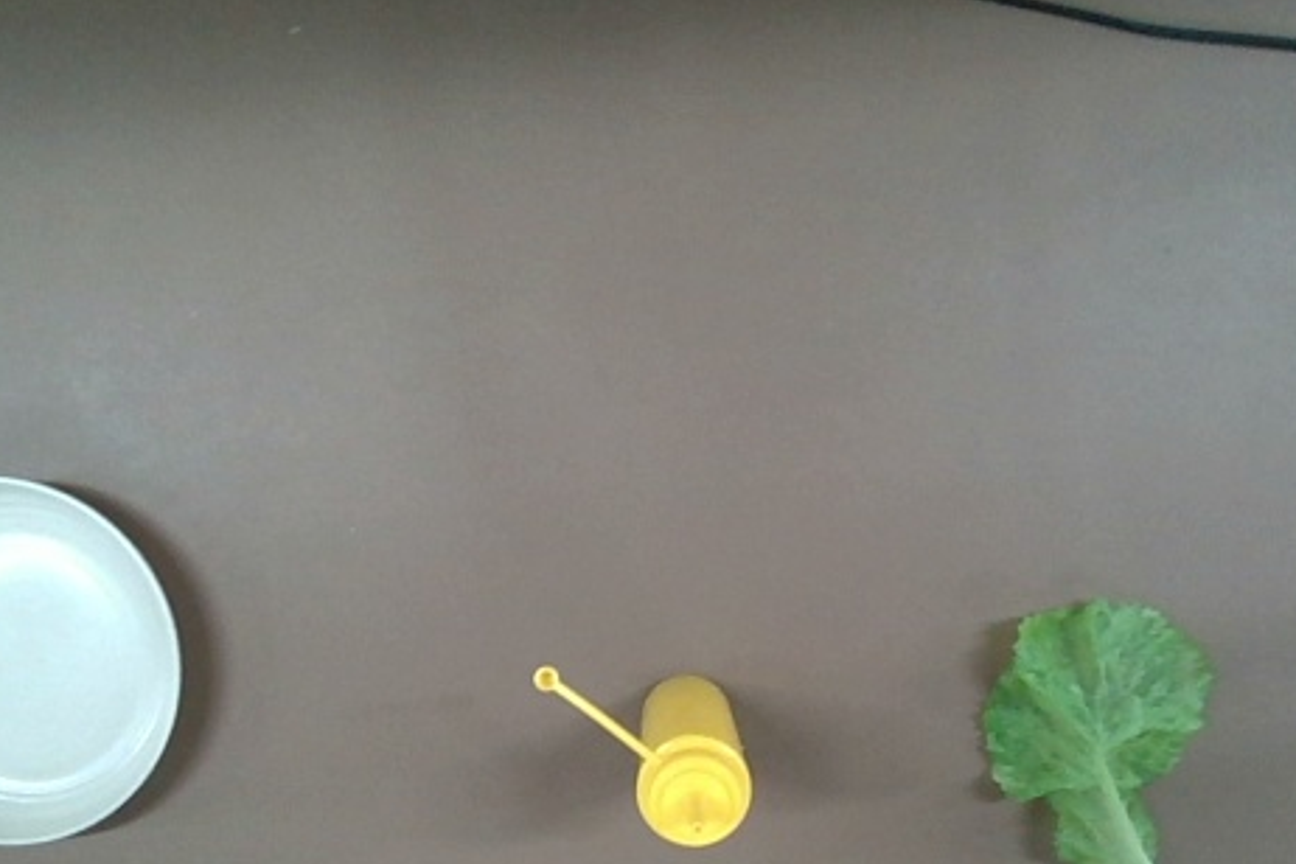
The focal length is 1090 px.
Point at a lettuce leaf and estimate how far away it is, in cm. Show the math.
Position in the image: (1098, 705)
Opposite edges: (988, 745), (1175, 767)
Apparent size = sqrt((1175 - 988)**2 + (767 - 745)**2) = 188 px
Actual size ~ 9.7 cm
Depth = focal length * actual size / apparent size = 1090 * 9.7 / 188 = 56.2 cm
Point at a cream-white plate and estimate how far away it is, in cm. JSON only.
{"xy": [1, 669], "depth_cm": 59.1}
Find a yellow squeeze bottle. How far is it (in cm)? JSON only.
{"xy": [691, 775], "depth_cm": 44.2}
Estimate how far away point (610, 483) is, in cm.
57.7
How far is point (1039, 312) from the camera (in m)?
0.562
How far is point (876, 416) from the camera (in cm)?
57.0
